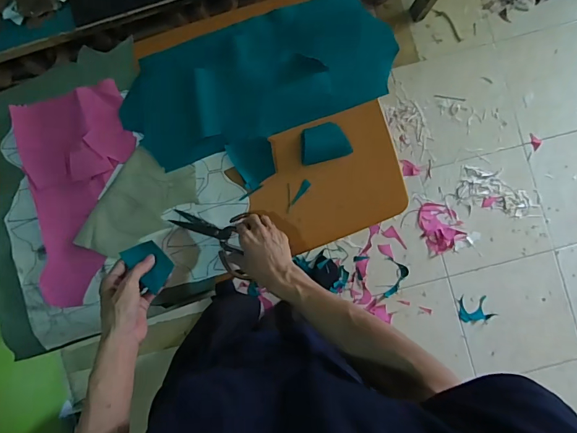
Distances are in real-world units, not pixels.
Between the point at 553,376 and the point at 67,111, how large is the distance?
1721 mm

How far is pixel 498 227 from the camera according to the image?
57.48 inches

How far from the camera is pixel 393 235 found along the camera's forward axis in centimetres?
144.0

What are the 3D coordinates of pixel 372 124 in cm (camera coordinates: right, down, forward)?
(15.4, -17.1, 73.2)

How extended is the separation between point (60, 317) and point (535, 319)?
1.528 metres

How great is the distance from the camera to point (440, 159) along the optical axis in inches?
57.98

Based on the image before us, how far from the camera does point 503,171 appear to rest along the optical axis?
1.495 metres

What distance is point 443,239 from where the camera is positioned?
145.3cm

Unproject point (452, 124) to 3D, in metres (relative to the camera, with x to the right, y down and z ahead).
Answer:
(0.604, -0.341, 1.492)

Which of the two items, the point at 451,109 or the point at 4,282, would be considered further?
the point at 451,109

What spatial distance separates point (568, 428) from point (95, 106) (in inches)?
30.84

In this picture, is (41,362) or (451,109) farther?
(451,109)

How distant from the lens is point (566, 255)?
1.486m

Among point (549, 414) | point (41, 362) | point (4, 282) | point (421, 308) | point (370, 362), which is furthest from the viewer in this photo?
point (421, 308)

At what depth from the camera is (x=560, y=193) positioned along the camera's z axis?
147.7 centimetres

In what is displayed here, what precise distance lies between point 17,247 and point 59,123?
243mm

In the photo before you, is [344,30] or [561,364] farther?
[561,364]

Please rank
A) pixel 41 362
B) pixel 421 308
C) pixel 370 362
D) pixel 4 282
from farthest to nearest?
pixel 421 308 → pixel 41 362 → pixel 4 282 → pixel 370 362

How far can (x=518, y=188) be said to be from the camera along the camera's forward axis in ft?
4.866

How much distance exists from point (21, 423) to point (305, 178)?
1.149 metres

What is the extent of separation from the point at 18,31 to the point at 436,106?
1321 mm

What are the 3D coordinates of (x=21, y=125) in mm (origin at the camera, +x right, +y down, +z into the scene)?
(-505, -172, 693)

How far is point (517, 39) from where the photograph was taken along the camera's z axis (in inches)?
60.08
